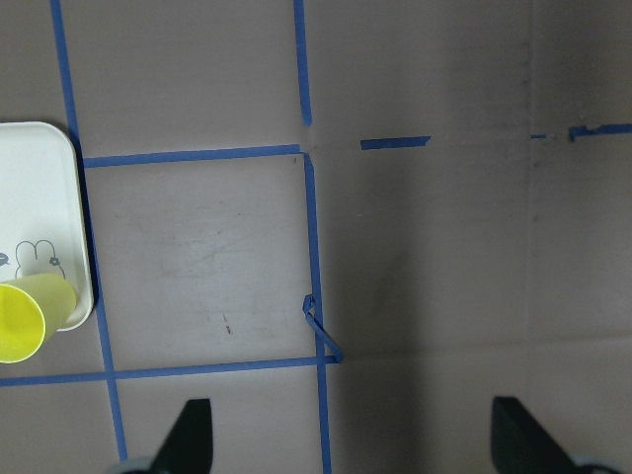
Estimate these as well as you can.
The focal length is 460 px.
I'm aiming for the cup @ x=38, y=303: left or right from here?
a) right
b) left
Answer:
b
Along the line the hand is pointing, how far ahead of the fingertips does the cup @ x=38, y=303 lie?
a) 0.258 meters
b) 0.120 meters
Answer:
a
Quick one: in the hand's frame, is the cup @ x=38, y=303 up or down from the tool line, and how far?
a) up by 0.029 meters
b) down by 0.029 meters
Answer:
b
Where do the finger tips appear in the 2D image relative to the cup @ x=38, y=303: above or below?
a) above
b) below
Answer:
b
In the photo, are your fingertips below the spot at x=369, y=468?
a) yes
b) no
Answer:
b
